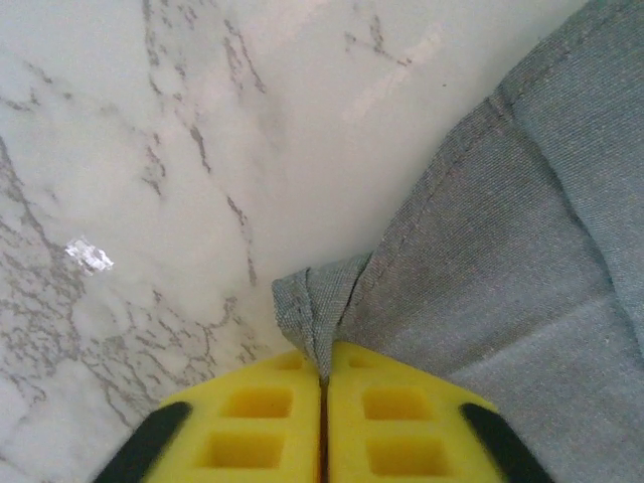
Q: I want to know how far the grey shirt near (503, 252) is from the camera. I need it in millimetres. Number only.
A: 85
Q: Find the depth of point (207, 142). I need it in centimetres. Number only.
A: 8.0
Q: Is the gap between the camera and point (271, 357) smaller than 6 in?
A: yes
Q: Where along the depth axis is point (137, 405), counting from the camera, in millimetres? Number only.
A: 89
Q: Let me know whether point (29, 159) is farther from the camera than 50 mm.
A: yes
